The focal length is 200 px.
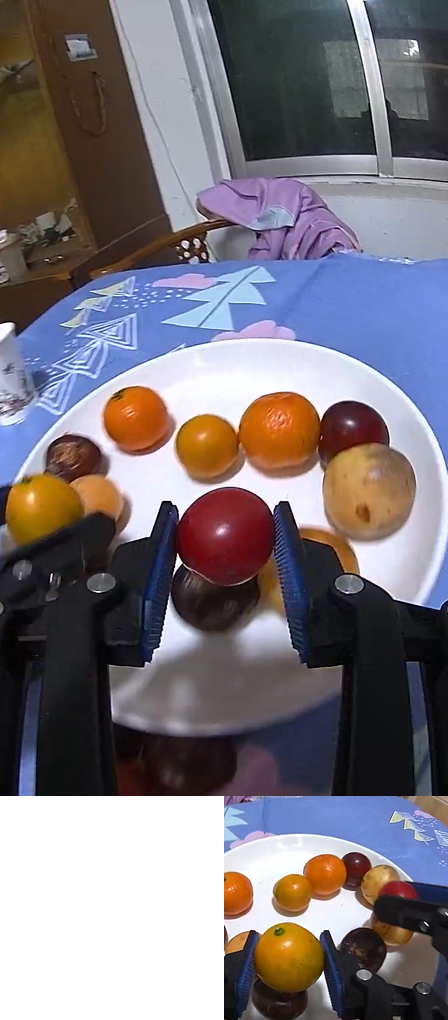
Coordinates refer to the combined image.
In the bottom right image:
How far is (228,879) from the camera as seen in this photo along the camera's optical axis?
171 millimetres

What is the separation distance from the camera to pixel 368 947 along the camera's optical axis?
0.546 feet

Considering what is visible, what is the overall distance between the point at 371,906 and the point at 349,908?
0.027 metres

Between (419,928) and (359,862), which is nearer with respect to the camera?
(419,928)

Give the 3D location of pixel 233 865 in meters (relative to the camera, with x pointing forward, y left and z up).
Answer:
(0.216, 0.121, 0.050)

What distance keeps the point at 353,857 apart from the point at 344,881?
32 mm

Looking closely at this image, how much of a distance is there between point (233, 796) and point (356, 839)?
2.153 ft

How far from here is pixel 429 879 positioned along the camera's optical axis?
309 millimetres

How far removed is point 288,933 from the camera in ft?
0.330

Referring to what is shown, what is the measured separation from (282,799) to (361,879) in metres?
0.328

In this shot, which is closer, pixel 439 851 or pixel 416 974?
pixel 416 974

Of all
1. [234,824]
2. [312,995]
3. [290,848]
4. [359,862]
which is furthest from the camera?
[234,824]

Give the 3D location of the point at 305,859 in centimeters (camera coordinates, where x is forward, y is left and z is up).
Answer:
(26.1, 3.9, 6.4)

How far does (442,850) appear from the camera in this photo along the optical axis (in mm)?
388

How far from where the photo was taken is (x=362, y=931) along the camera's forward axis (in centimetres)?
17.5

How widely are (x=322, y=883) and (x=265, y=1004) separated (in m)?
0.130

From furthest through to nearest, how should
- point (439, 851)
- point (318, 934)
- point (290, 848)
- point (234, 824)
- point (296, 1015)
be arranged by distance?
1. point (439, 851)
2. point (234, 824)
3. point (290, 848)
4. point (318, 934)
5. point (296, 1015)

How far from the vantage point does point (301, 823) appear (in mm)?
350

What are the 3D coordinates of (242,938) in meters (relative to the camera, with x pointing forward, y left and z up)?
(0.136, 0.067, -0.023)

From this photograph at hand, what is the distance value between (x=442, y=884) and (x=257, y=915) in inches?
11.38

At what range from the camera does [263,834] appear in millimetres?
305

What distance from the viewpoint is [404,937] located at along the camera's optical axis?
0.564 ft

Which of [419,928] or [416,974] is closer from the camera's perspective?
[419,928]
